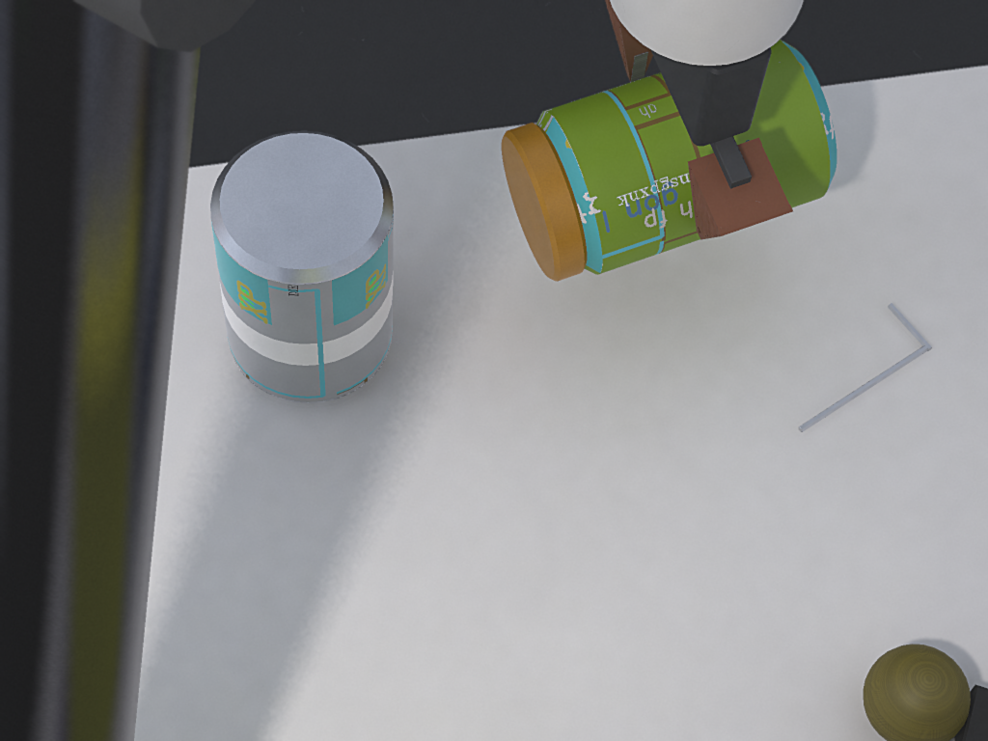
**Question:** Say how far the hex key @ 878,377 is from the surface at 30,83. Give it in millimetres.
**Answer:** approximately 614 mm

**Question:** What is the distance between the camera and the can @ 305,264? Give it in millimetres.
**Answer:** approximately 782 mm

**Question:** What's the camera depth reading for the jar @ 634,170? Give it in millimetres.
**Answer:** approximately 820 mm

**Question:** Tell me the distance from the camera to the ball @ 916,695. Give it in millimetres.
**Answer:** approximately 781 mm

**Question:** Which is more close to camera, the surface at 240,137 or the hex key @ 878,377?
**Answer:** the hex key @ 878,377

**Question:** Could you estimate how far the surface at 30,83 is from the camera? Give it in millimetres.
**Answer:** approximately 337 mm

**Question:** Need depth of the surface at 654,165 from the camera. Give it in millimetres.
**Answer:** approximately 821 mm

